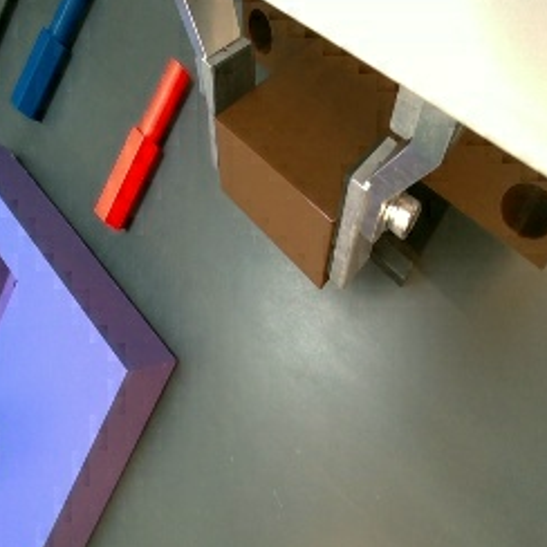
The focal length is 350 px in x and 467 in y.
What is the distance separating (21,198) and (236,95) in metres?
0.199

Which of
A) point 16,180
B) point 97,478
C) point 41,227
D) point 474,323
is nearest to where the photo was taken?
point 474,323

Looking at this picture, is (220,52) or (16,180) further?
(16,180)

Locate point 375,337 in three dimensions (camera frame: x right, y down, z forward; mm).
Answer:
(59, 28, 205)

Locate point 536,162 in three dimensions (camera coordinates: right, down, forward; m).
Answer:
(0.047, -0.015, 0.063)

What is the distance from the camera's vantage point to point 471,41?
61 mm

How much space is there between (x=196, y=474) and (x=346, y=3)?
227 mm

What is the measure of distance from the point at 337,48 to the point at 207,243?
124 millimetres

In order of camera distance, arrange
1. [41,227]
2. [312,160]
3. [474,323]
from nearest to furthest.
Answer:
1. [312,160]
2. [474,323]
3. [41,227]

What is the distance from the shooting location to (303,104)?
0.515ft

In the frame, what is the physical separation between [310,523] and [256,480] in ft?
0.123

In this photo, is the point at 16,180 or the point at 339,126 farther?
the point at 16,180

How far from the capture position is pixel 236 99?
0.159 metres

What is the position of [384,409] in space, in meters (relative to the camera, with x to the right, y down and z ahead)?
(0.063, 0.058, 0.201)

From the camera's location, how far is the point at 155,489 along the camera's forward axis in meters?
0.243

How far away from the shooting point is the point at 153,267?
0.841 feet

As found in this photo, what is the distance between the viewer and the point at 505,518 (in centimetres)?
18.0

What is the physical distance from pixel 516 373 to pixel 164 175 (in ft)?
0.782

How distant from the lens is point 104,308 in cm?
22.4

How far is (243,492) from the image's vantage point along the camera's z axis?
0.734 feet

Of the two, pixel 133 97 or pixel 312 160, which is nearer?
pixel 312 160

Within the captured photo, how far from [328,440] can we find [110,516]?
0.558 ft

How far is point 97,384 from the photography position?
199 millimetres
